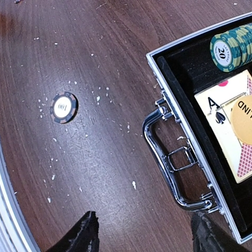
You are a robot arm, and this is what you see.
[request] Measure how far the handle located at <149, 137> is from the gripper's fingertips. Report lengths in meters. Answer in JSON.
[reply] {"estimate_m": 0.093}
